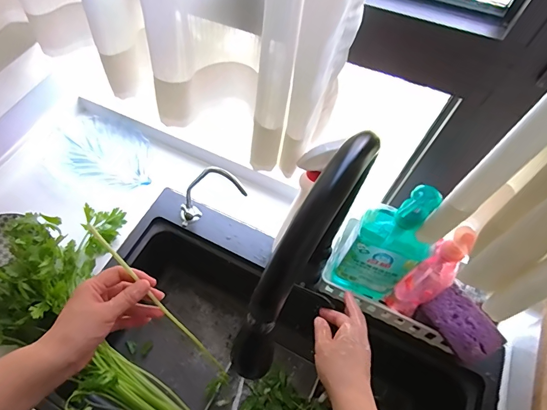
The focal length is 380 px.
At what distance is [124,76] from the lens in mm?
560

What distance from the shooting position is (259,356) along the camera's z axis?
401 millimetres

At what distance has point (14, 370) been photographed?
334 mm

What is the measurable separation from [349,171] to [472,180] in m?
0.173

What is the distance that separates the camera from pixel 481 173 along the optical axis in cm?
40.3

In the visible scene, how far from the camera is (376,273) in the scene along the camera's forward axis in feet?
1.998

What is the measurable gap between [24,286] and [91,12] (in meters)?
0.406

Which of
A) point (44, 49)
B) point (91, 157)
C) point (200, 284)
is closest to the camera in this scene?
point (44, 49)

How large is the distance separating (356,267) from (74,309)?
41.9cm

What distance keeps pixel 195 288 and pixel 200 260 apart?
2.91 inches

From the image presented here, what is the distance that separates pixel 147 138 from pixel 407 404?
2.545 feet

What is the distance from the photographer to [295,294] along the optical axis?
0.818 m

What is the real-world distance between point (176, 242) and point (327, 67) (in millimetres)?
551

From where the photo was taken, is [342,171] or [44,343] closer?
[342,171]

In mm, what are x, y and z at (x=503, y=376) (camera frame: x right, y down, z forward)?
(356, 273, 655)

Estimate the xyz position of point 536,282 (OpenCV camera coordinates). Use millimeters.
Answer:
(251, 76, 410)

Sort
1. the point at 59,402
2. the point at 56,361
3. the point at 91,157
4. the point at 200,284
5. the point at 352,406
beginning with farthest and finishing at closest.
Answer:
the point at 200,284 → the point at 91,157 → the point at 59,402 → the point at 352,406 → the point at 56,361

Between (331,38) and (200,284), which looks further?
(200,284)

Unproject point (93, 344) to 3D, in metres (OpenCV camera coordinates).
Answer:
(-0.197, 0.153, 0.385)

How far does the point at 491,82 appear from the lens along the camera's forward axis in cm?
45.0

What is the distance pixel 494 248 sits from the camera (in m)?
0.438

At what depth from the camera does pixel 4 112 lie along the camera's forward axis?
2.106 feet

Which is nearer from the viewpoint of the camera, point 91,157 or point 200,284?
point 91,157
